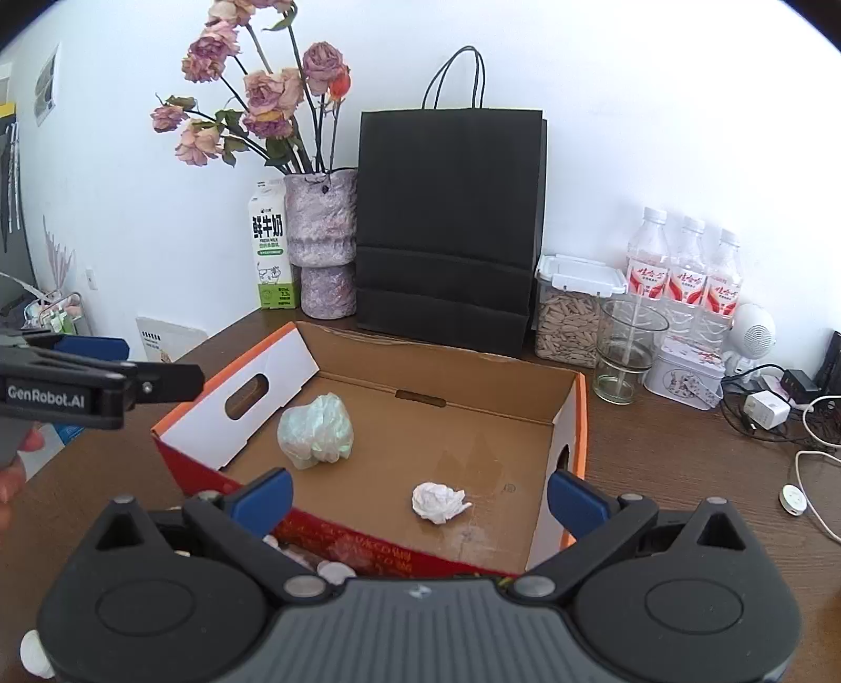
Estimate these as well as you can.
How wide does the crumpled white paper ball located at 438,502 measure?
A) 46 millimeters
B) 21 millimeters
A
Confirm or deny: the crumpled pale-green plastic wad located at 316,428 is wider than 50 millimeters.
A) Yes
B) No
A
